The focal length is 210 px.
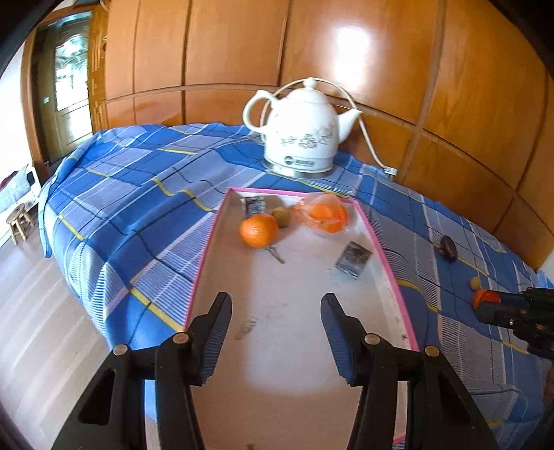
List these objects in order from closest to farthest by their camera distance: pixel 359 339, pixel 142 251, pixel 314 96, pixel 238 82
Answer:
pixel 359 339, pixel 142 251, pixel 314 96, pixel 238 82

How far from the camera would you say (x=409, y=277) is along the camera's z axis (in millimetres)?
217

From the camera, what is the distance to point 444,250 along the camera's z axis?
277 millimetres

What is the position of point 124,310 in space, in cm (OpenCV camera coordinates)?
(-15.1, 7.0, 16.6)

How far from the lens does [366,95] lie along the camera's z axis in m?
0.40

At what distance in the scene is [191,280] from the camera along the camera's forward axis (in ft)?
0.66

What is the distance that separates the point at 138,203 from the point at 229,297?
25.9 centimetres

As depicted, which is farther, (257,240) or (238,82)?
(238,82)

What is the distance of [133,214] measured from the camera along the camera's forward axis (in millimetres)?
261

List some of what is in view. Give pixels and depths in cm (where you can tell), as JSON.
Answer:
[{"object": "small brownish fruit", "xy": [281, 216]}, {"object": "white kettle", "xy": [301, 135], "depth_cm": 34.3}, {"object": "tray", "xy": [323, 277], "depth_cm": 22.3}, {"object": "blue checked tablecloth", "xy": [138, 207], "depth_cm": 27.1}]

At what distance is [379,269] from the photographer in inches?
8.53

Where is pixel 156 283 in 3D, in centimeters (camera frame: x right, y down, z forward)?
(-12.3, 4.4, 19.3)

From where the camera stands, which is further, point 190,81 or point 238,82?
point 190,81

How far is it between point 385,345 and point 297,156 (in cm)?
36.0

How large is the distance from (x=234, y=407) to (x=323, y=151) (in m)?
0.40

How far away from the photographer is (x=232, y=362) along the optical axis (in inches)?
5.80

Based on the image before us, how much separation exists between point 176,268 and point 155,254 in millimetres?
38

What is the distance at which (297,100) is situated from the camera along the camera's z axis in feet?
1.08
